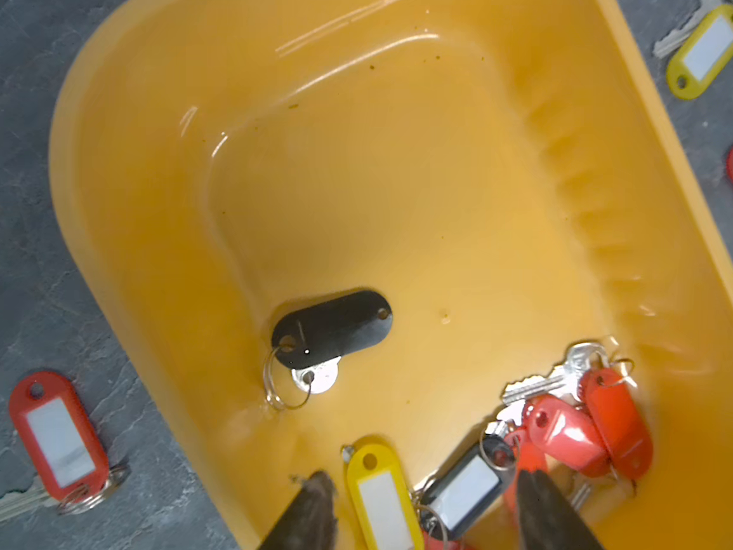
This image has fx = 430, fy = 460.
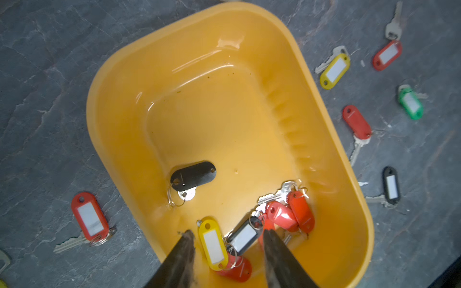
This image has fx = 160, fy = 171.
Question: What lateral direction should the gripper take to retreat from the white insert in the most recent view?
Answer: Right

